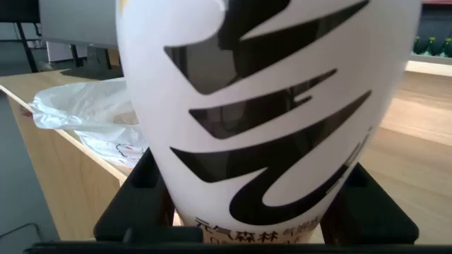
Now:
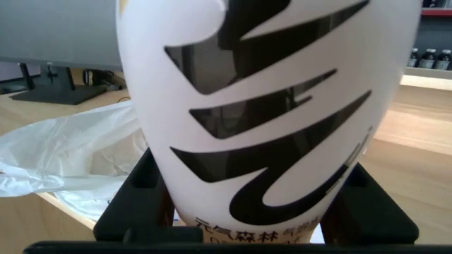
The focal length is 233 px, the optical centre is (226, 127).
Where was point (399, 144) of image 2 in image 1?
[403, 133]
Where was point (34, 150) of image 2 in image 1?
[67, 104]
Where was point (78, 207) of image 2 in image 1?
[95, 149]
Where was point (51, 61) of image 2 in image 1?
[92, 42]
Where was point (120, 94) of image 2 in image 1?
hidden
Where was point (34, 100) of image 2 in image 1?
[79, 76]
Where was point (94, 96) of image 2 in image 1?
hidden
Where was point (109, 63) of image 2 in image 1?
hidden
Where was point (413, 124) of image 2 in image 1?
[419, 113]
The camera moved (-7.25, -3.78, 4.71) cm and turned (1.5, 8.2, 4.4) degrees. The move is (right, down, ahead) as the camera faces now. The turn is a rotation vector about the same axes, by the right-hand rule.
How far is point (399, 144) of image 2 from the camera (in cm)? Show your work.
Match in image 1: (403, 133)
Lens distortion: small
With the camera's turn undone = (403, 133) rotated by (-1.5, -8.2, -4.4) degrees = (355, 127)
Shift in x = 355 - 399 = -44 px
Pixels from centre = 355 - 226 = 129 px
Depth = (focal length · move right - pixels from centre · move ahead) / shift = (233 · (-7.25) - 129 · 4.71) / (-44) = (-1689.25 - 607.59) / (-44) = -2296.84 / (-44) = 52.2 cm
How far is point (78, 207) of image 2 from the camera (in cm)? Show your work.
Match in image 1: (95, 149)
Lens distortion: small
With the camera's turn undone = (95, 149) rotated by (-1.5, -8.2, -4.4) degrees = (49, 170)
Shift in y = 170 - 207 = -37 px
Pixels from centre = 170 - 127 = 43 px
Depth = (focal length · move down - pixels from centre · move ahead) / shift = (233 · (-3.78) - 43 · 4.71) / (-37) = (-880.74 - 202.53) / (-37) = -1083.27 / (-37) = 29.3 cm
